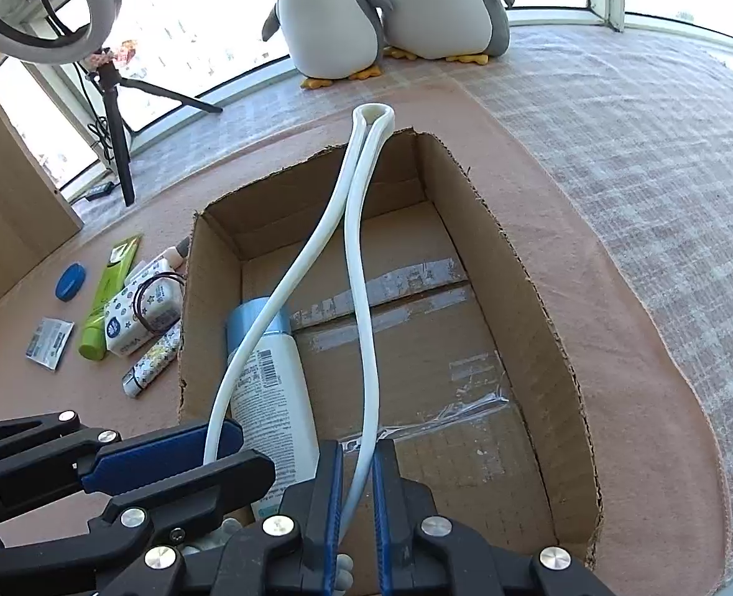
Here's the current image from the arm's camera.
**Is it the case that the point at 111,259 is closer to the camera than the point at 65,205? Answer yes or no.**
yes

**Given 12cm, is the point at 395,160 nearer the camera than that? Answer yes or no.**
no

**What distance separates the point at 398,279 from the point at 111,259? (Unit: centimeters)**
32.2cm

**If I'm looking through this camera, how far away is the point at 201,249? (Unit: centimeters)**
23.8cm

